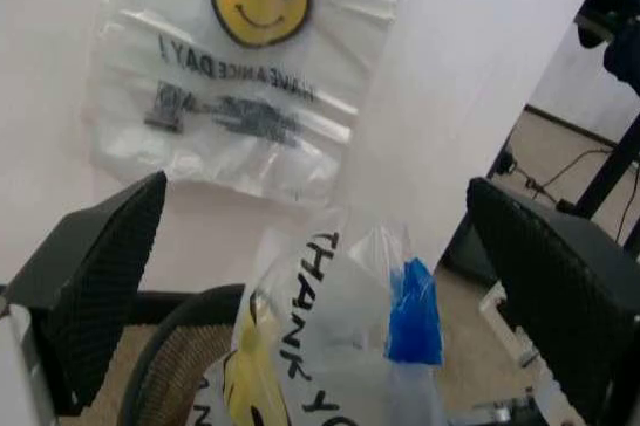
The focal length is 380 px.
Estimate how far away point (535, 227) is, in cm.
9.3
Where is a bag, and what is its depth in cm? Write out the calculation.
Pixel: (246, 15)
Opposite edges: (99, 17), (379, 55)
Size in the image = sqrt((379 - 99)^2 + (55 - 17)^2) = 283 px
Real size: about 31.3 cm
Depth = focal length * real size / size in the image = 380 * 31.3 / 283 = 42.0 cm
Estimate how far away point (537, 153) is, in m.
2.268
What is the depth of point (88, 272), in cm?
8.2
